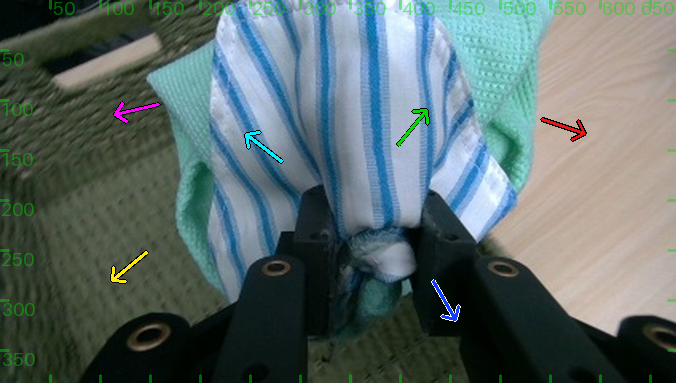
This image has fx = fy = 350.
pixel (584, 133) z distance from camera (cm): 33
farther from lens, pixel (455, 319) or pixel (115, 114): pixel (115, 114)
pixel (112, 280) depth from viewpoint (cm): 27
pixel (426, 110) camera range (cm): 8
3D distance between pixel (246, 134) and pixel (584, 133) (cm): 35
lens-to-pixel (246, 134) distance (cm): 10
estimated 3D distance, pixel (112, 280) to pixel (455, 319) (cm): 29
